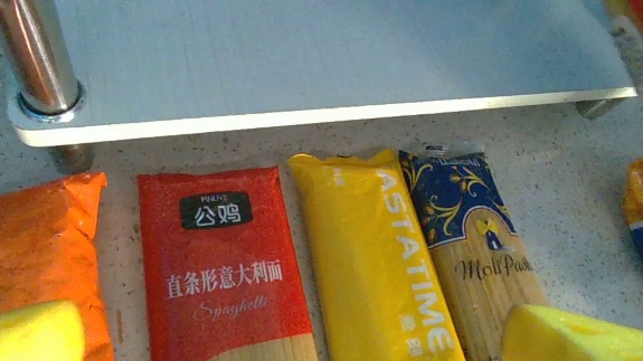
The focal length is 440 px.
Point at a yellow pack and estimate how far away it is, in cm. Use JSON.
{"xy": [393, 343], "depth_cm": 23.6}
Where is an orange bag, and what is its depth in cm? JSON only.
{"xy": [15, 250], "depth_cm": 19.5}
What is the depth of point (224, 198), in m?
0.250
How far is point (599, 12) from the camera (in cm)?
39.0
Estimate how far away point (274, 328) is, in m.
0.225
